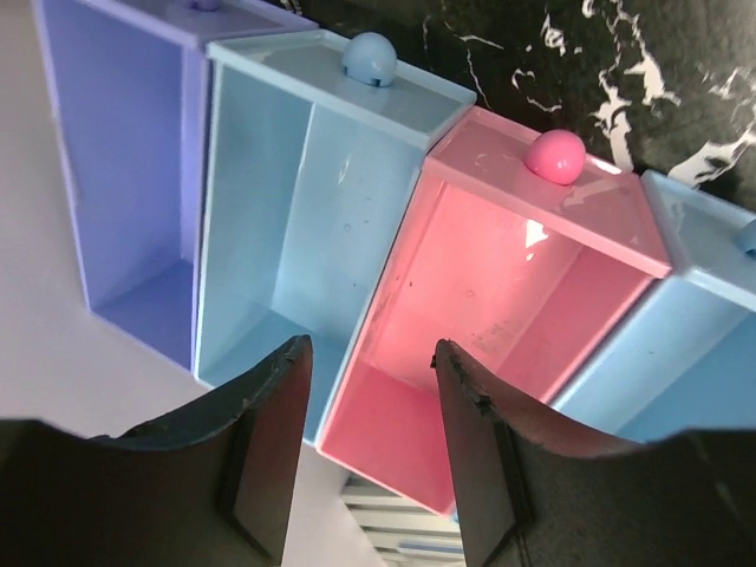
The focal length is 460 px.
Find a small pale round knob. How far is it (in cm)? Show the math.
Location: (369, 62)
Edge pixels: (344, 54), (395, 63)
Apparent size = sqrt((395 - 344)^2 + (63 - 54)^2) = 52 px
Real size ≈ 1.8 cm
Distance from the camera = focal length * real size / apparent size = 460 * 1.8 / 52 = 15.9 cm
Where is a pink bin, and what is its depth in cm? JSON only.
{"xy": [517, 266], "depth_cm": 21.9}
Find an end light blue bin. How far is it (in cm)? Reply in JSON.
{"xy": [319, 150], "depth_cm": 22.5}
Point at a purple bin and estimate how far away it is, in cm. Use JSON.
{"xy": [130, 70], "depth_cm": 19.9}
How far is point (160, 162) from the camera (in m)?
0.243
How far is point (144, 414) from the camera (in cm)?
26.2
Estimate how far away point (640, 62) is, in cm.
16.4
